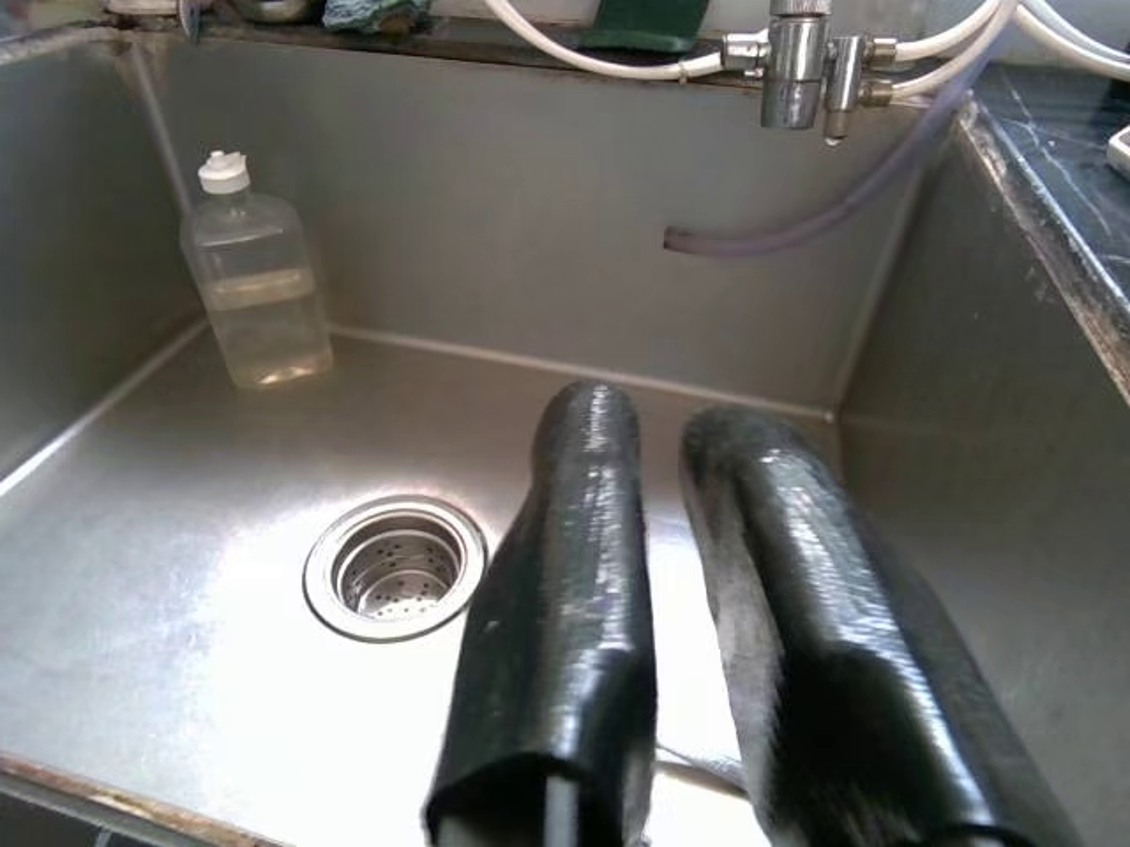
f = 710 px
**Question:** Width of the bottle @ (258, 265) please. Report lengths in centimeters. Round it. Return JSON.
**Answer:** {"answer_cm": 8}

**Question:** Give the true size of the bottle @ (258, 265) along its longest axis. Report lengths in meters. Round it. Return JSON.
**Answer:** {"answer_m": 0.17}

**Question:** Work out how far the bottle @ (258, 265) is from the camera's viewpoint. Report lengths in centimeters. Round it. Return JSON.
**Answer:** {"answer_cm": 47}

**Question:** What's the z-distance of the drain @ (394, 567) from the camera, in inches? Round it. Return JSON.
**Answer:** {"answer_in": 17}

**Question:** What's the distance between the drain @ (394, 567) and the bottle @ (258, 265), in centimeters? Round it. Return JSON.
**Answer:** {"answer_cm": 22}

